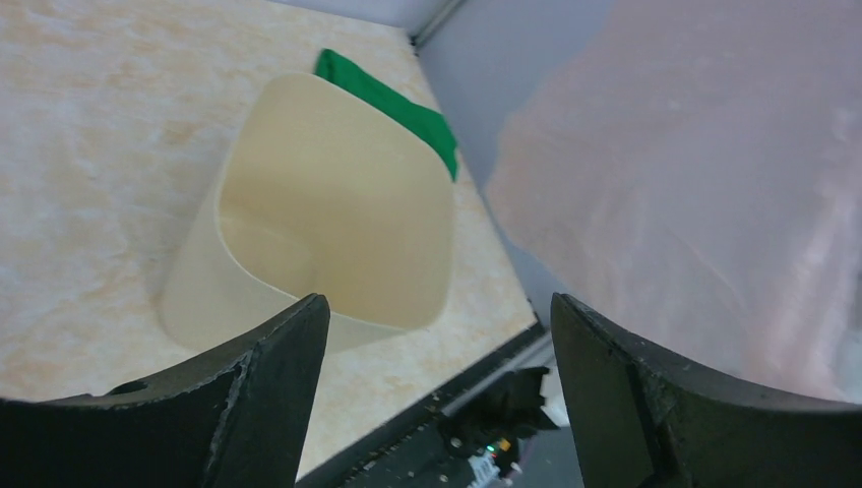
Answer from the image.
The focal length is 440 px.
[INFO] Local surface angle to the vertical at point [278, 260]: 89°
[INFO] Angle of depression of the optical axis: 44°
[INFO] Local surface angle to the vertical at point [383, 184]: 2°
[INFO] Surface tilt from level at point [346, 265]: 86°
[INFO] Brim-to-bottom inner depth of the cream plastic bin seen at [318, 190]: 265 mm
